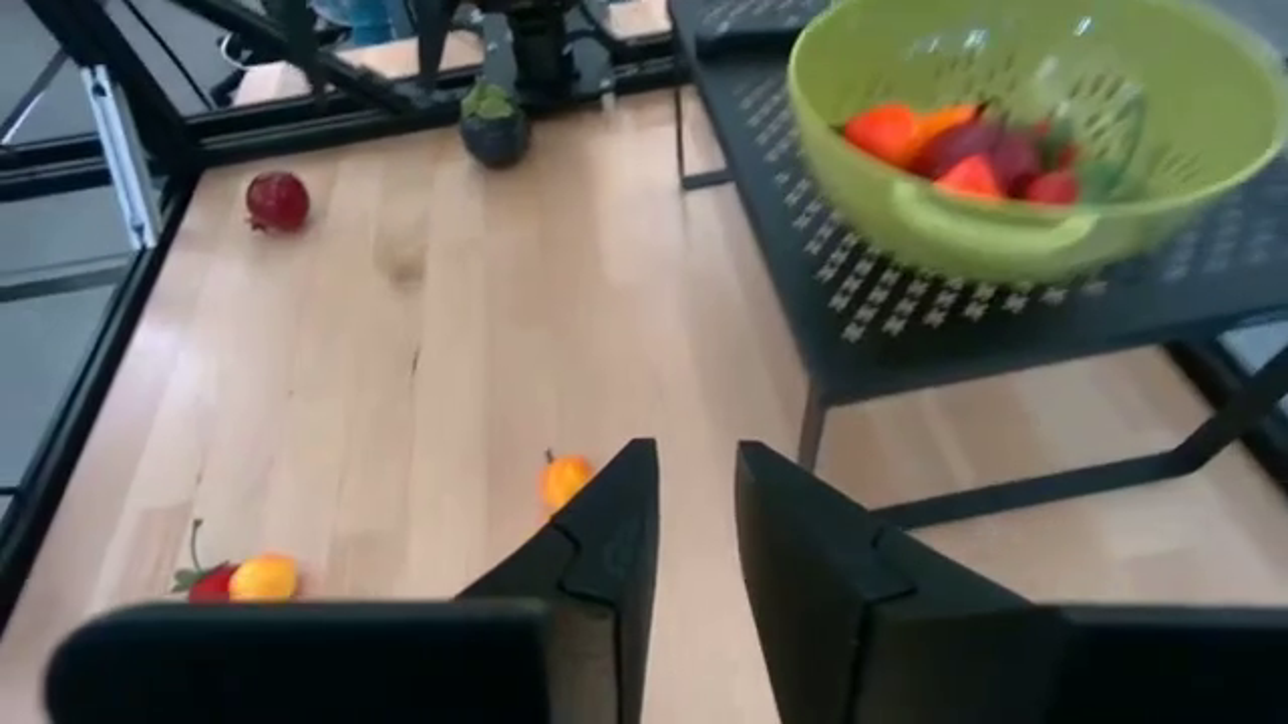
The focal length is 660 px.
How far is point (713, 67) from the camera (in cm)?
37.0
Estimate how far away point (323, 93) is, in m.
0.62
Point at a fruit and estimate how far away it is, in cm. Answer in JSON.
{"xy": [274, 192], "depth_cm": 53.6}
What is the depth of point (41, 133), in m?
0.64
